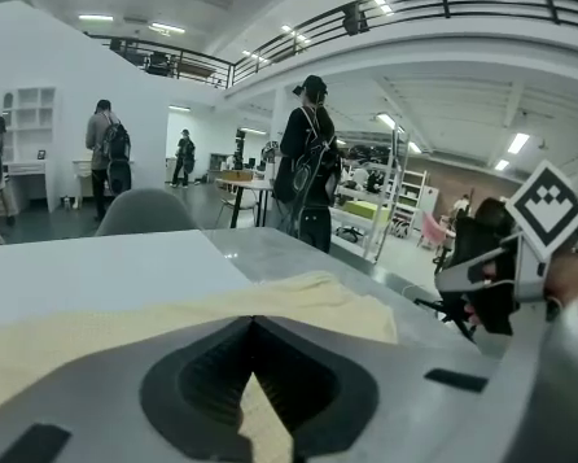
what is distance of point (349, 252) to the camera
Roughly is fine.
288 cm
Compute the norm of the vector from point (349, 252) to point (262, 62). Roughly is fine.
491 cm
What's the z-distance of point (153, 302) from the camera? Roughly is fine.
24 cm
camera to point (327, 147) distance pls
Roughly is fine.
121 cm
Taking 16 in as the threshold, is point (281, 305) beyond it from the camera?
No
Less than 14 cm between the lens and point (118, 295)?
No
